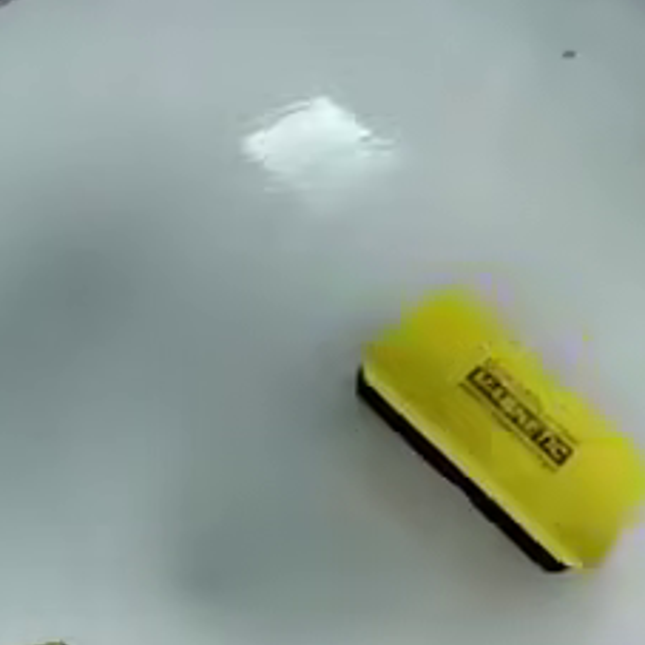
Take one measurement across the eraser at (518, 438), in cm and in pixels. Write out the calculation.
Physical size: about 10.9 cm
Opposite edges: (395, 323), (621, 535)
Size in the image = sqrt((621 - 395)^2 + (535 - 323)^2) = 310 px
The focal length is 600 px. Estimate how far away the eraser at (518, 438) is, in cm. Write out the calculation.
Distance from the camera = focal length * physical size / size in the image = 600 * 10.9 / 310 = 21.1 cm
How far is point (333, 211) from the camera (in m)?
0.257
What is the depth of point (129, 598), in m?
0.178
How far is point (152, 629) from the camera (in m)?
0.176
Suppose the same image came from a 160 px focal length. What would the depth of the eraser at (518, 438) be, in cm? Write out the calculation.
Distance from the camera = focal length * physical size / size in the image = 160 * 10.9 / 310 = 5.6 cm
